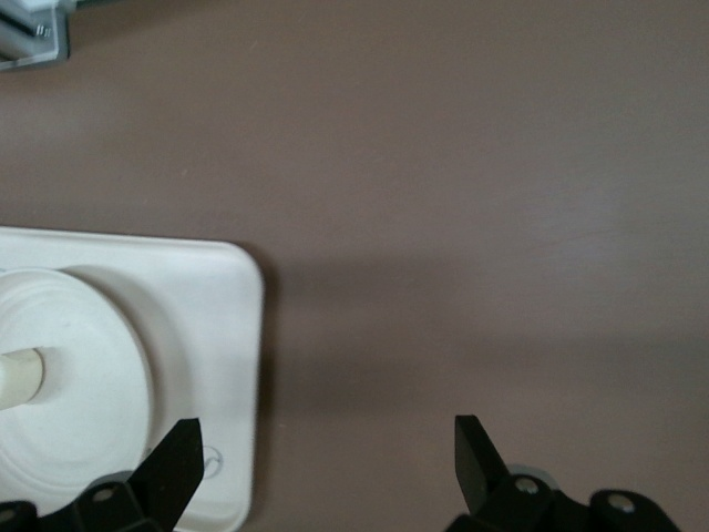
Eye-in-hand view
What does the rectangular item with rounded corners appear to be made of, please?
Smooth white plastic, it seems
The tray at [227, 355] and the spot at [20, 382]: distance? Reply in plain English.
Looks like 0.180 m.
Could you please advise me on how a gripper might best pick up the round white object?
Close the fingers gently around the short knob sticking up from its middle, then lift slowly and keep it level.
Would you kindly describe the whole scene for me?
A plain brownish surface fills most of the view, with soft shadows and faint reflections on it. On the left, partly out of frame, a round white object with a knob rests on a white tray with rounded corners. Two black gripper fingers reach in from the bottom edge, and part of a grey metallic-looking object shows in the top left corner.
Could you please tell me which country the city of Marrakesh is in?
Marrakesh is in Morocco.
